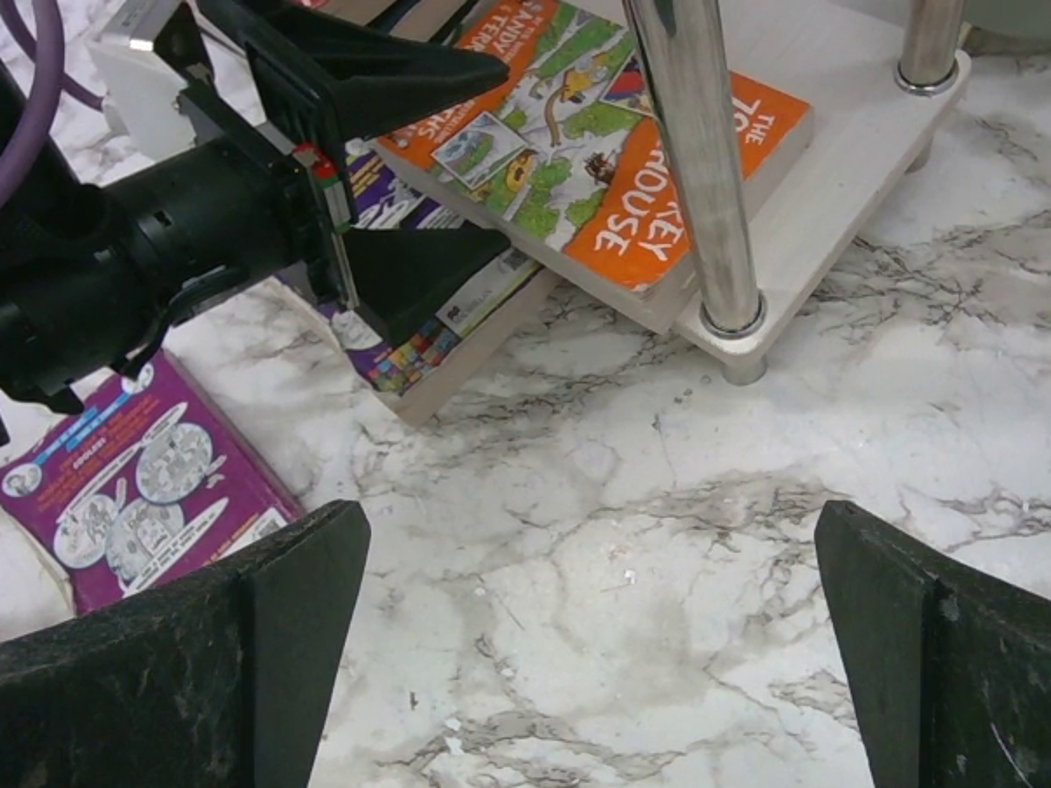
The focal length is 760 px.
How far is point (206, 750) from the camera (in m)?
0.090
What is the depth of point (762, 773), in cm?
34.6
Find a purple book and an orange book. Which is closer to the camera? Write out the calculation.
Purple book: pixel (140, 492), depth ≈ 44.8 cm
Orange book: pixel (541, 157), depth ≈ 37.6 cm
Depths: 37.6 < 44.8
Closer to the camera: orange book
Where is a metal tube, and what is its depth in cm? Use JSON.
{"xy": [694, 143], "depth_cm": 23.6}
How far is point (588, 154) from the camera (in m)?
0.371
